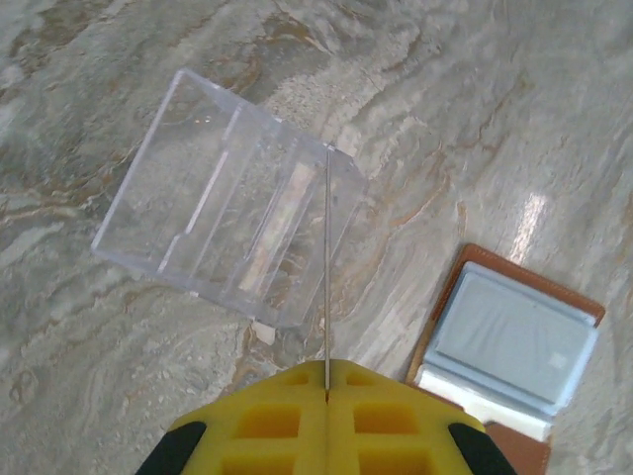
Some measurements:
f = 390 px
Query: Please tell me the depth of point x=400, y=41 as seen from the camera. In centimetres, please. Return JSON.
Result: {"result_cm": 26.4}
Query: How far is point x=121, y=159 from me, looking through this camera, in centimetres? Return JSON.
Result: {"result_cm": 25.3}
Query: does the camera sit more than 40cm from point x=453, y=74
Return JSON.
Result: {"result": false}
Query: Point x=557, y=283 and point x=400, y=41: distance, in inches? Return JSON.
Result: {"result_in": 7.8}
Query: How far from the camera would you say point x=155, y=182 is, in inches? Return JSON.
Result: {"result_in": 10.0}
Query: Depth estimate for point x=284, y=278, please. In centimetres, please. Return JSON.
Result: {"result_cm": 25.5}
